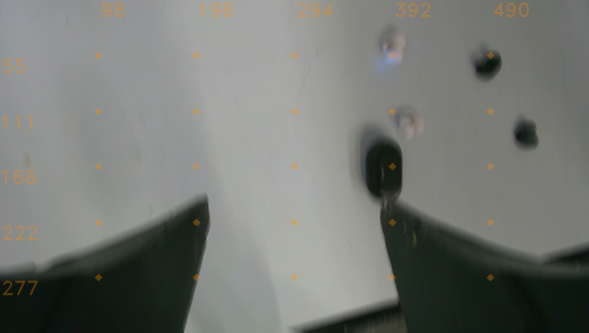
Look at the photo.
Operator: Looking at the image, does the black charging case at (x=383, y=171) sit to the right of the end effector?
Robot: Yes.
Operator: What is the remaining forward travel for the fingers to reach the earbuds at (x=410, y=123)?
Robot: 16.8 cm.
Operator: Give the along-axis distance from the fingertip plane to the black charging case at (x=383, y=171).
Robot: 11.8 cm.
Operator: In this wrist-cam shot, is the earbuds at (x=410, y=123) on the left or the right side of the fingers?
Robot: Right.
